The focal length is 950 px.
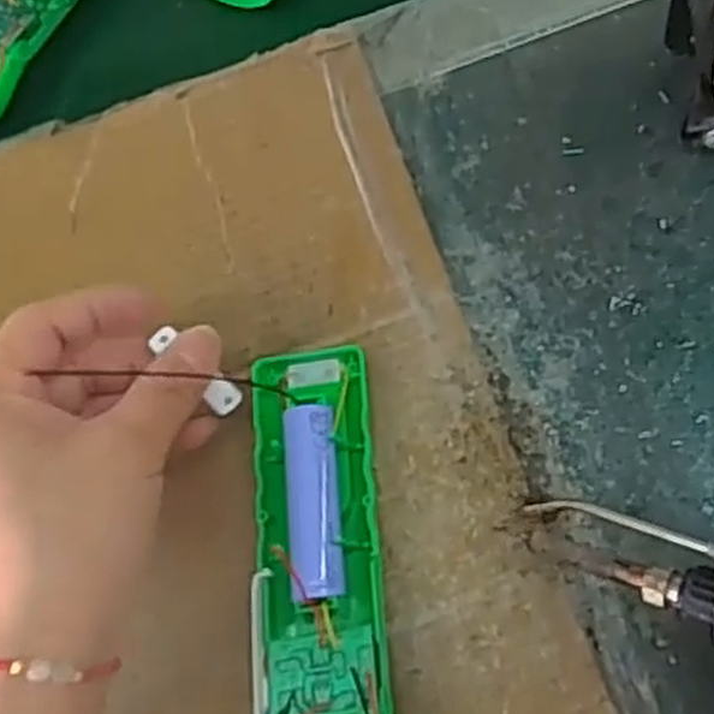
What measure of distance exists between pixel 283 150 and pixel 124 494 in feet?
0.571

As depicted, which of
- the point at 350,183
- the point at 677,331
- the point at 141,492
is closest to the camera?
the point at 141,492

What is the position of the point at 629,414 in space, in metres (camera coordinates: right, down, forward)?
(0.104, 0.021, 0.356)

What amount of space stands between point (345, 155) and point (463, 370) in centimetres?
10.7

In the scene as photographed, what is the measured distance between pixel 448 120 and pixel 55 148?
0.166 meters

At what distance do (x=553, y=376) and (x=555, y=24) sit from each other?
0.154m

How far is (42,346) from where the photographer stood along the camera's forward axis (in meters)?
0.320

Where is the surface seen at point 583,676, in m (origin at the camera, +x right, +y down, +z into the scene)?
(0.079, 0.108, 0.334)

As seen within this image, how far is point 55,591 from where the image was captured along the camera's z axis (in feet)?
0.914

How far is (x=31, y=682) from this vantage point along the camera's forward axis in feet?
0.876

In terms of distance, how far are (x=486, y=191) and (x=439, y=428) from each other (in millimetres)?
100

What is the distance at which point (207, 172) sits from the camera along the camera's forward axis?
16.06 inches

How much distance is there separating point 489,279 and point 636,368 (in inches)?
2.65

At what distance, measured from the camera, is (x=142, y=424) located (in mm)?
301

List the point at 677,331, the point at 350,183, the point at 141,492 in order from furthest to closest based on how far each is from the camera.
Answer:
the point at 350,183
the point at 677,331
the point at 141,492

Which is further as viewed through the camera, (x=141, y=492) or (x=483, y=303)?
(x=483, y=303)

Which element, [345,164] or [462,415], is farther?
[345,164]

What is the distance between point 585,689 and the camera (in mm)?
333

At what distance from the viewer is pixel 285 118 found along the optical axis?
0.409m

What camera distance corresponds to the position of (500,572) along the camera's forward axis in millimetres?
348

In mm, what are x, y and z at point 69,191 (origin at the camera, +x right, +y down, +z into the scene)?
(-117, -71, 411)

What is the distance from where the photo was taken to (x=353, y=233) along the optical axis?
0.393 m

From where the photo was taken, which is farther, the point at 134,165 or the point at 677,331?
the point at 134,165
